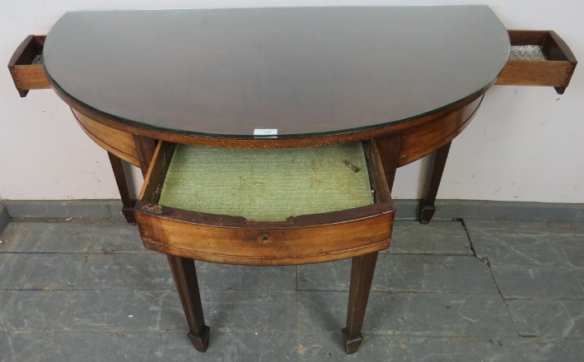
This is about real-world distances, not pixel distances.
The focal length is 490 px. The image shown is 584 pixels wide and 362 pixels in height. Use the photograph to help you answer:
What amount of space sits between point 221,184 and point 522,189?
1.16 meters

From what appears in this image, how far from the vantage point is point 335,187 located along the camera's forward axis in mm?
982

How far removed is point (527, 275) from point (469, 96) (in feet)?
2.84

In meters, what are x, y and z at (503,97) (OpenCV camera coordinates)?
(0.63, -0.25, 1.45)

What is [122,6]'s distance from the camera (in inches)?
49.8

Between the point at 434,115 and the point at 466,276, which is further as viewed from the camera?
the point at 466,276

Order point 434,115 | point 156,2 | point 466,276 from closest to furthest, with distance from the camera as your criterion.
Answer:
point 434,115 → point 156,2 → point 466,276

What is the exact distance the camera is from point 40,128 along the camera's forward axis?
154 cm

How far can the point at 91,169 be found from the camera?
1.65 meters

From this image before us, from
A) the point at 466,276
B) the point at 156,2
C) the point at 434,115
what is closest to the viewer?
the point at 434,115

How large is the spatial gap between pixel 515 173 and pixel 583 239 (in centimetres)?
33

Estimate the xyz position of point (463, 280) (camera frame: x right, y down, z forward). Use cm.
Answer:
(53, 31, 150)

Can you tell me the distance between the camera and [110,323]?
1382 millimetres

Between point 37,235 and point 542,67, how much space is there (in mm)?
1620

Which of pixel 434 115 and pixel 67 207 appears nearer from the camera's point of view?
pixel 434 115

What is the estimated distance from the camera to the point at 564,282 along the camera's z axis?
58.8 inches

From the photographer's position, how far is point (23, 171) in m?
1.65

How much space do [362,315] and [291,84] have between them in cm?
61

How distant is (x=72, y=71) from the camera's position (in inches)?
38.7

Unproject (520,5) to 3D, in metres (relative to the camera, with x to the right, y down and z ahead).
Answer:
(0.60, -0.46, 1.27)

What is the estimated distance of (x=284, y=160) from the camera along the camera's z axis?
106cm

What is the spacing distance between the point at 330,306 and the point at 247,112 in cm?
77

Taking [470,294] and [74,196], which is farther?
[74,196]
